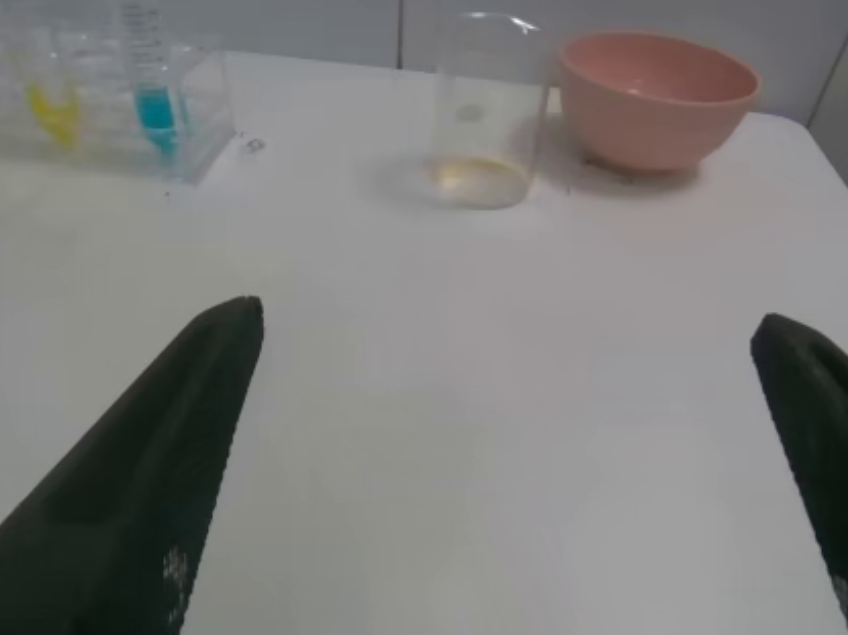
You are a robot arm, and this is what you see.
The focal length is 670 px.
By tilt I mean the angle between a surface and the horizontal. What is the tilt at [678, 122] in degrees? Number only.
73
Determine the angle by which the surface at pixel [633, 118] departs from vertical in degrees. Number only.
18
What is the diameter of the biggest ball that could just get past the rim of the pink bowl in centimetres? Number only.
14.0
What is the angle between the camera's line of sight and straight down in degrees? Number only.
50
